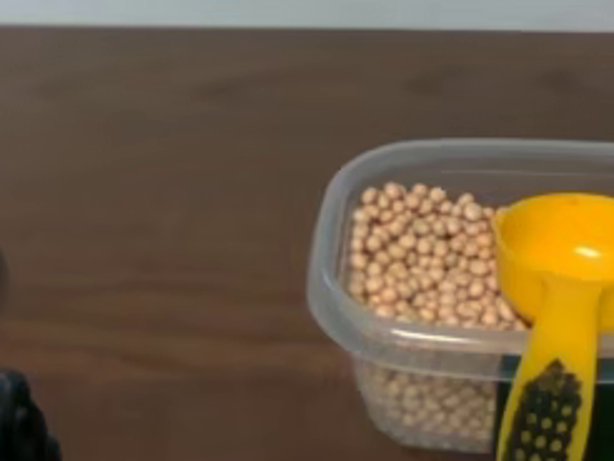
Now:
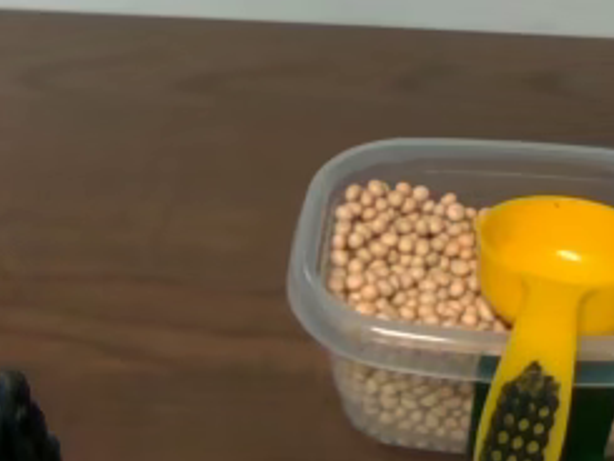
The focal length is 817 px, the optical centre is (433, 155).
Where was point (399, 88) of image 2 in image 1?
[414, 90]
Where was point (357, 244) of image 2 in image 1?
[375, 247]
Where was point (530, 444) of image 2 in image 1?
[553, 443]
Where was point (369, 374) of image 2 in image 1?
[391, 377]
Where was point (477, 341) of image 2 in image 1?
[498, 341]
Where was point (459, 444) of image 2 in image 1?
[483, 444]
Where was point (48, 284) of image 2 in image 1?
[72, 295]
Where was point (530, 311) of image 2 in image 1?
[549, 309]
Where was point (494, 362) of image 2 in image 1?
[516, 361]
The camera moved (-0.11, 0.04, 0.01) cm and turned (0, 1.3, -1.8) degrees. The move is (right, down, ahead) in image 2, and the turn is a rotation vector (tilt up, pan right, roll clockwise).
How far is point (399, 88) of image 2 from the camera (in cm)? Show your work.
Same point in image 1: (414, 90)
Lens distortion: small
With the camera's turn undone = (414, 90) rotated by (0, -1.3, 1.8) degrees = (397, 89)
Disparity in x = 397 − 399 = -2 px, too small to triangulate
Depth by eye ≈ 53.3 cm
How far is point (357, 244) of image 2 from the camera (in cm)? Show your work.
Same point in image 1: (375, 247)
Lens distortion: small
With the camera's turn undone = (375, 247) rotated by (0, -1.3, 1.8) degrees = (353, 245)
Disparity in x = 353 − 357 = -4 px, too small to triangulate
Depth by eye ≈ 30.2 cm
